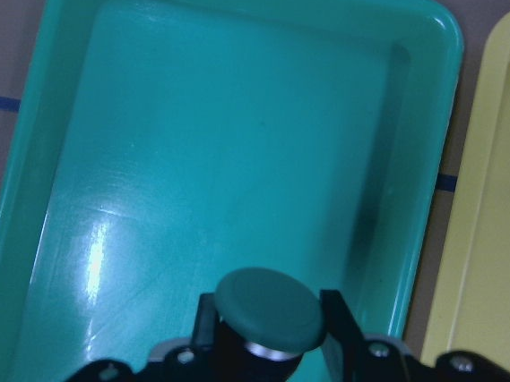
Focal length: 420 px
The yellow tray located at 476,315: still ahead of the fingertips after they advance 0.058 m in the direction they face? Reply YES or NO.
YES.

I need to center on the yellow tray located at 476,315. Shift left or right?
Right.

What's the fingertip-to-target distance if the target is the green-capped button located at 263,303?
1.0 in.

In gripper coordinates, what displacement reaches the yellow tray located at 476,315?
5.2 in to the right; 1.7 in down; 3.5 in forward.

